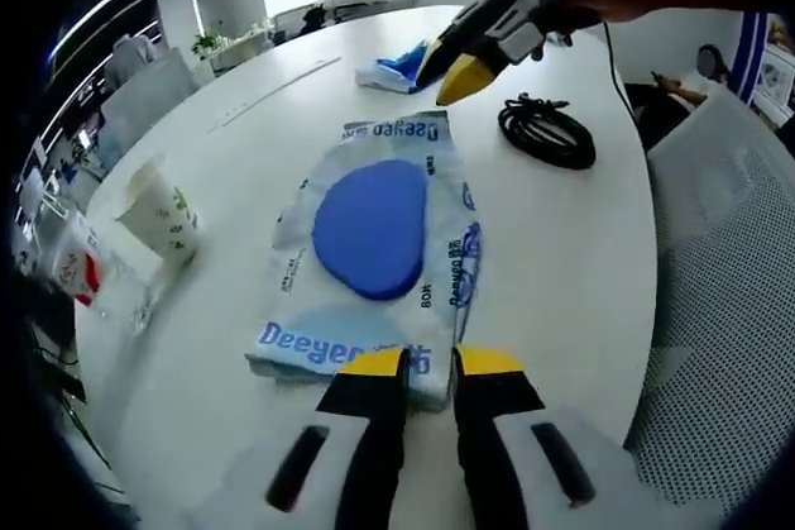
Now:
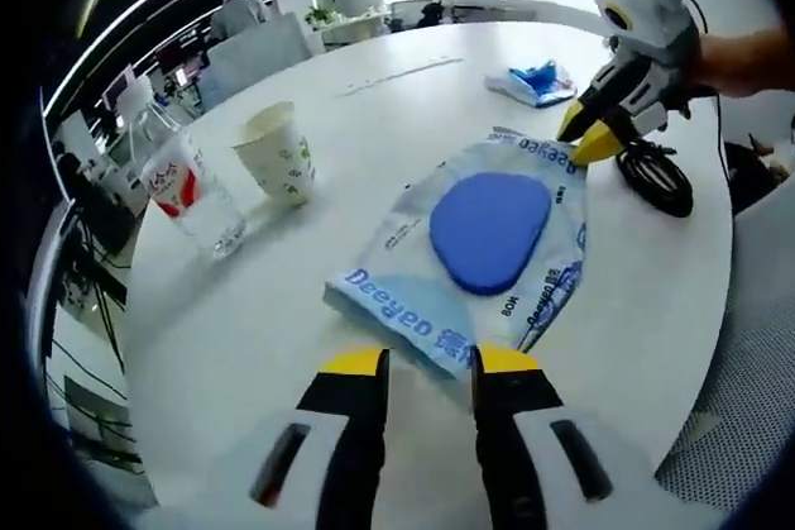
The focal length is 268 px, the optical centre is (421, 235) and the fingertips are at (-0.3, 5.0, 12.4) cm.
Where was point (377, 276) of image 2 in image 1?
[288, 323]
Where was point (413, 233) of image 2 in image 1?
[303, 264]
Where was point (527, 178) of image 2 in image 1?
[391, 162]
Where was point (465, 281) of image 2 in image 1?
[372, 290]
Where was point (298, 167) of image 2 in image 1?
[178, 221]
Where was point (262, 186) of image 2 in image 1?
[153, 250]
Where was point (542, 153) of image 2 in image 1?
[399, 132]
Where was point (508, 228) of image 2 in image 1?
[392, 218]
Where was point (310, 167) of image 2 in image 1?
[190, 217]
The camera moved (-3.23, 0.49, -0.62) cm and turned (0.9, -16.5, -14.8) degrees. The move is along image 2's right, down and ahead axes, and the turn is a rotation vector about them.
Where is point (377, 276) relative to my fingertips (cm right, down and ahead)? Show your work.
Match in image 1: (288, 323)
Lens distortion: too large to triangulate
Estimated depth ≈ 15.9 cm
Right of the camera = (x - centre x) · depth / focal length = (377 - 421) · 15.9 / 268 = -2.6 cm
Down from the camera = (y - centre y) · depth / focal length = (276 - 235) · 15.9 / 268 = 2.4 cm
Offset = (right, down, depth) - fingertips = (-2.6, 2.4, 15.9) - (-0.3, 5.0, 12.4) = (-2.3, -2.6, 3.5) cm
Between the fingers? no
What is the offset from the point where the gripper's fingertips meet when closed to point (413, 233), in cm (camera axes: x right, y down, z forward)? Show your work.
Match in image 1: (303, 264)
Lens distortion: too large to triangulate
Estimated depth ≈ 19.1 cm
Right of the camera = (x - centre x) · depth / focal length = (413 - 421) · 19.1 / 268 = -0.6 cm
Down from the camera = (y - centre y) · depth / focal length = (233 - 235) · 19.1 / 268 = -0.1 cm
Offset = (right, down, depth) - fingertips = (-0.6, -0.1, 19.1) - (-0.3, 5.0, 12.4) = (-0.3, -5.1, 6.7) cm
Between the fingers? no
